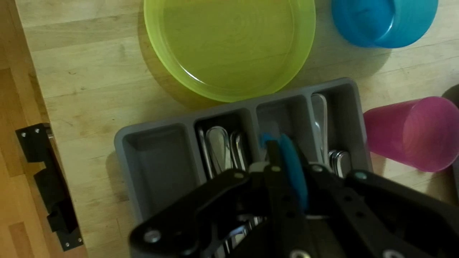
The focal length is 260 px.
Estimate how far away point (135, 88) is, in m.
0.28
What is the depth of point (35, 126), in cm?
84.5
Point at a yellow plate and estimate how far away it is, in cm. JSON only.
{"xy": [231, 44], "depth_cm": 29.8}
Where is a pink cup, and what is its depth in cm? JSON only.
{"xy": [411, 126], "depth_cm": 26.0}
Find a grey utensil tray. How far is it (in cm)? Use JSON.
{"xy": [156, 145], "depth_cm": 28.4}
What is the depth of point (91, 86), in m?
0.27
